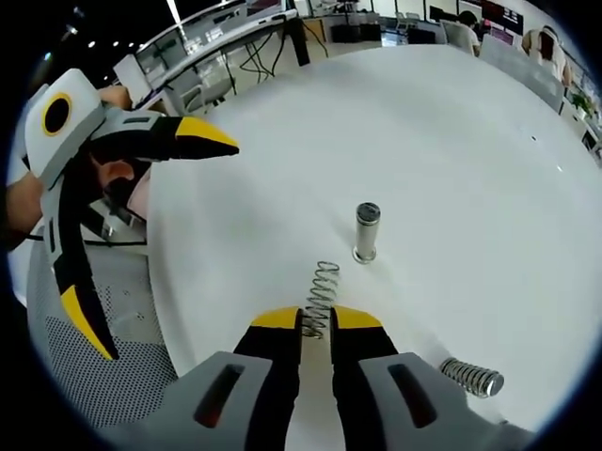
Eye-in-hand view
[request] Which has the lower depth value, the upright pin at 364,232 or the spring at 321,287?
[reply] The upright pin.
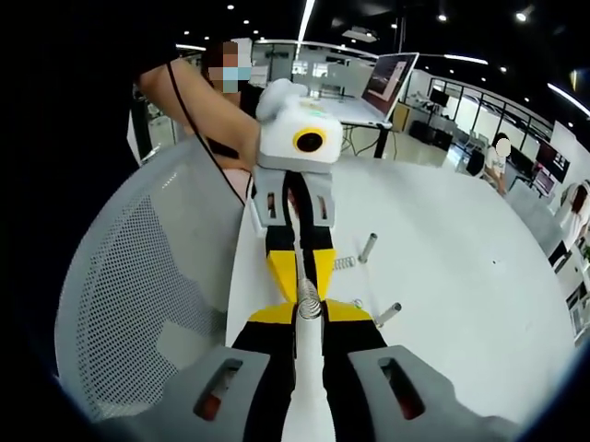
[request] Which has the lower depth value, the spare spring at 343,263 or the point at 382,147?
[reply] The spare spring at 343,263.
